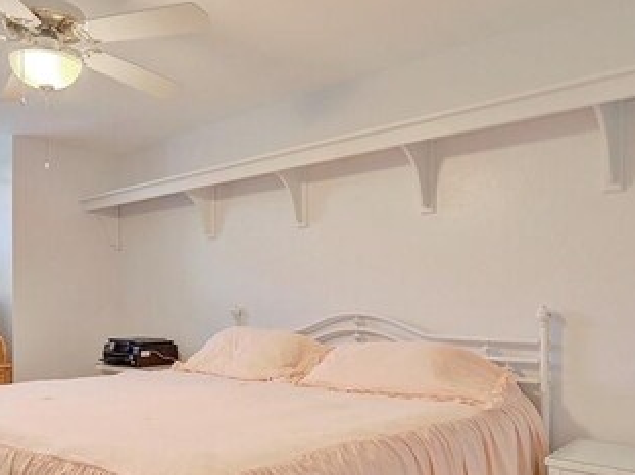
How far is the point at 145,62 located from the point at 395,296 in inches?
69.8

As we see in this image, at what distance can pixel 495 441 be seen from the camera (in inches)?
91.8

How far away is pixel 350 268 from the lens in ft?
11.5

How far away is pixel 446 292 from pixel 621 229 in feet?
2.62

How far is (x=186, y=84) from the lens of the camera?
344cm

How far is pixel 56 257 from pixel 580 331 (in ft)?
11.6

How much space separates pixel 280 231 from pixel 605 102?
190 centimetres

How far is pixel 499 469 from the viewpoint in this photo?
2.31 m

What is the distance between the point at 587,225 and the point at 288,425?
1.63 metres

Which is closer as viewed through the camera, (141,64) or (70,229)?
(141,64)

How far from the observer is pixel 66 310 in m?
4.46

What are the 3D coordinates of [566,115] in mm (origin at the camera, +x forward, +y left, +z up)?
(2890, -1049, 513)

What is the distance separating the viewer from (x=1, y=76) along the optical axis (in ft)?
10.2

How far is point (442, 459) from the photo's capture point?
6.61 ft

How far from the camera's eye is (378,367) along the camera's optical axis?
2.74m

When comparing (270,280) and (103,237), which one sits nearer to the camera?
(270,280)

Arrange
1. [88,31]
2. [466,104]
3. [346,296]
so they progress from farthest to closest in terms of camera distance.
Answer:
[346,296]
[466,104]
[88,31]

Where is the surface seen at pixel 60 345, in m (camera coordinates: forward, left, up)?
(4.38, 1.99, -0.83)

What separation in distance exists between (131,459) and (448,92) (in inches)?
94.2

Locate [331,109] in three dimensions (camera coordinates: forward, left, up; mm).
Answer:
(3601, -56, 721)

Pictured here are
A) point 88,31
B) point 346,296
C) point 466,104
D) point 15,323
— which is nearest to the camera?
point 88,31

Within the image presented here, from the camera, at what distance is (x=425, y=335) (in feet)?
10.3

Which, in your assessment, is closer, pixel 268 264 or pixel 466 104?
pixel 466 104
